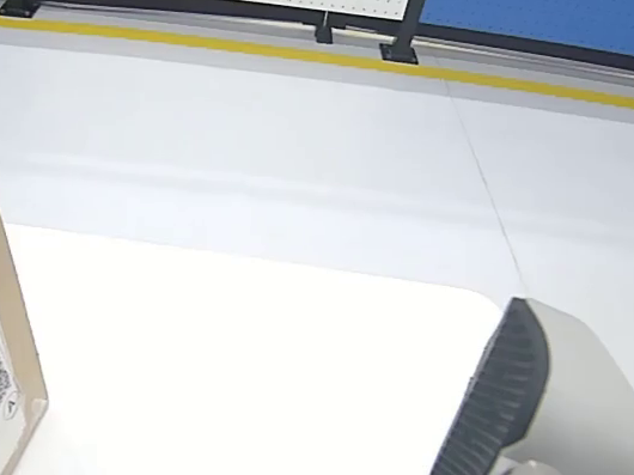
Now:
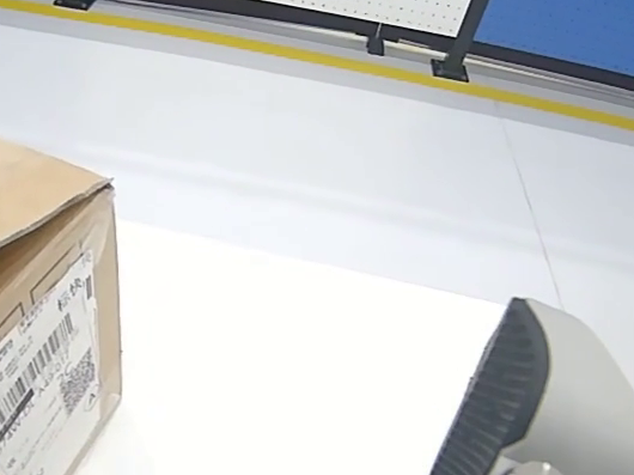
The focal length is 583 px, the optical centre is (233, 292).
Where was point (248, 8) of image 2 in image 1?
[193, 5]
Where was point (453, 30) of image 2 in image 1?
[399, 13]
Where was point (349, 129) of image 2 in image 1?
[304, 119]
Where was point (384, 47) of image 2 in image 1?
[332, 34]
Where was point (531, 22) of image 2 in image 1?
out of view
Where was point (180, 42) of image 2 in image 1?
[128, 44]
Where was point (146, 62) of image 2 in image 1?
[95, 67]
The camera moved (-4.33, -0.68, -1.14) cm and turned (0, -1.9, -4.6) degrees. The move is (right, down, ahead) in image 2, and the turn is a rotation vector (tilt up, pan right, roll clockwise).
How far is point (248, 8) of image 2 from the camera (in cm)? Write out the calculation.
In image 1: (193, 5)
Lens distortion: too large to triangulate
Depth ≈ 218.1 cm
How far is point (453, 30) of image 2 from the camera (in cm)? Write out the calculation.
In image 1: (399, 13)
Lens distortion: too large to triangulate
Depth ≈ 210.6 cm
